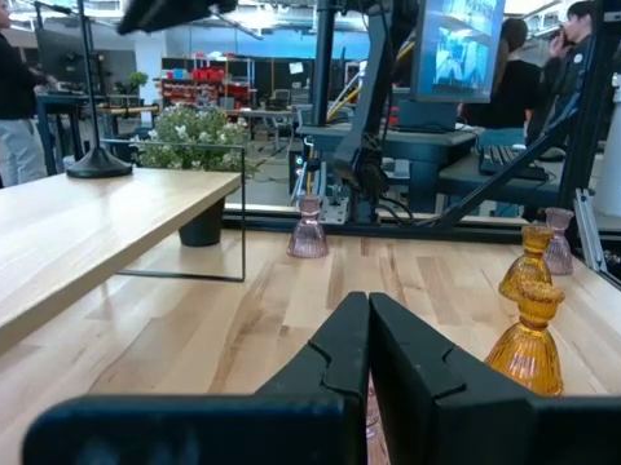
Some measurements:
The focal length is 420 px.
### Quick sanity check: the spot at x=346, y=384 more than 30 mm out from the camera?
yes

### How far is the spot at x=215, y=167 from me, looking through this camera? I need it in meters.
0.656 m

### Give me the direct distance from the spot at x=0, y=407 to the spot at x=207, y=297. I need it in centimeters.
18.3 cm

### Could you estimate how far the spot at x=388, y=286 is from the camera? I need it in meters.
0.453 m

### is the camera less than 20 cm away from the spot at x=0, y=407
no

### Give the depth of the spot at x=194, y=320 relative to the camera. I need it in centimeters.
39.2 cm

